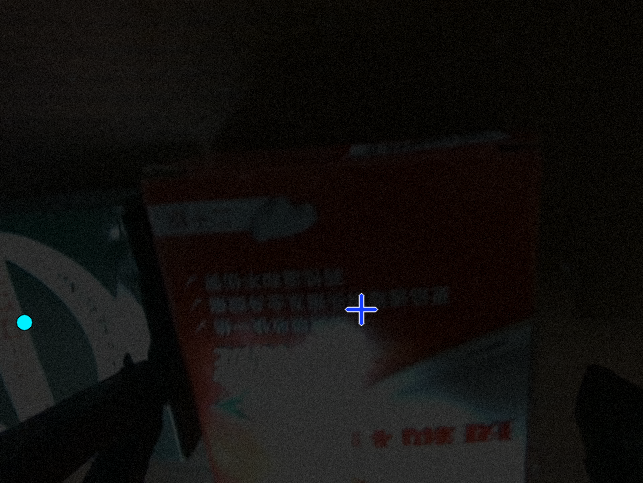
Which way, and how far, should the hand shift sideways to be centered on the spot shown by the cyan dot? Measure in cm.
Left: 7.4 cm

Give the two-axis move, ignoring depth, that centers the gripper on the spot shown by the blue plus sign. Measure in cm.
Left: 0.1 cm / up: 2.5 cm

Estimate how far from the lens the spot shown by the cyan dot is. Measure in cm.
9.2 cm

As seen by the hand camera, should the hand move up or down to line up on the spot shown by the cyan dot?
Up

